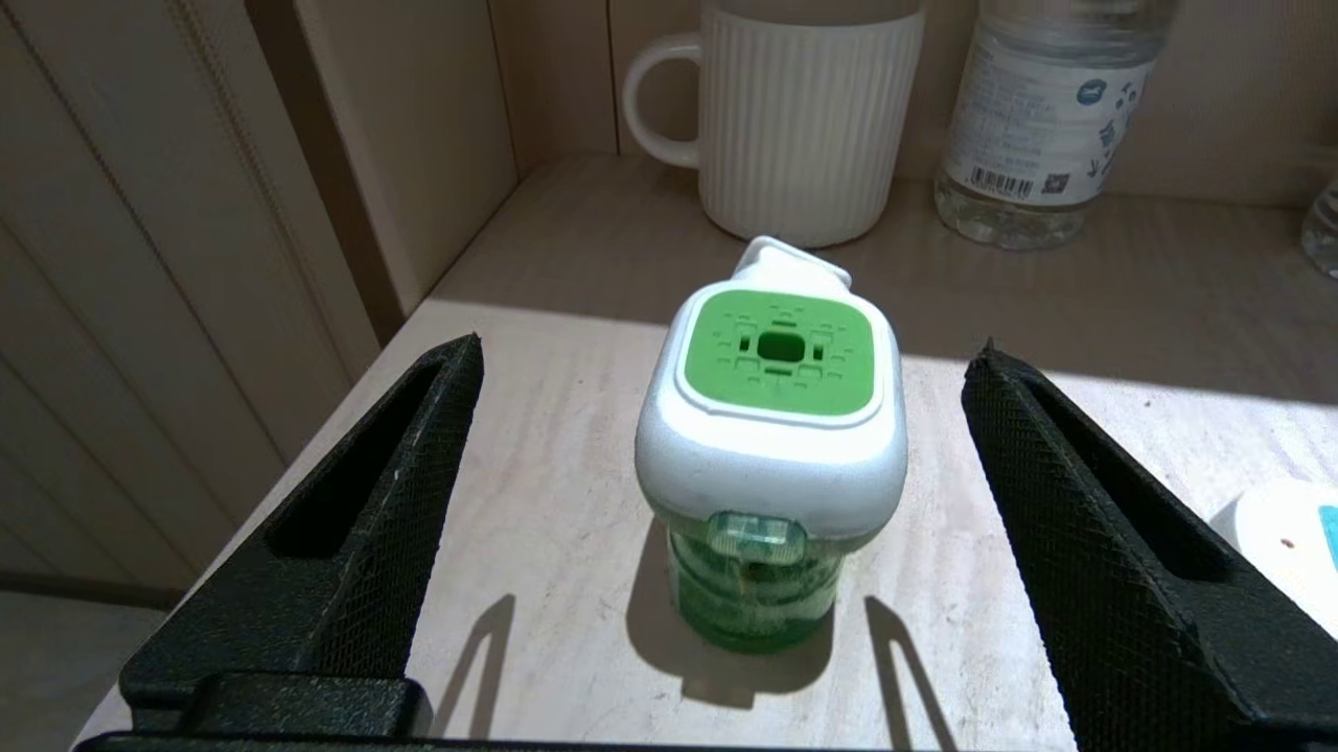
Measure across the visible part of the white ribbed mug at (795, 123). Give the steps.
Physical size ≈ 11.6 cm
Edge pixels: (627, 123), (902, 123)
Apparent size = 902 - 627 = 275 px
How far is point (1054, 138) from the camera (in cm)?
26.2
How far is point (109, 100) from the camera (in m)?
0.436
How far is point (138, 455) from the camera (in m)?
0.725
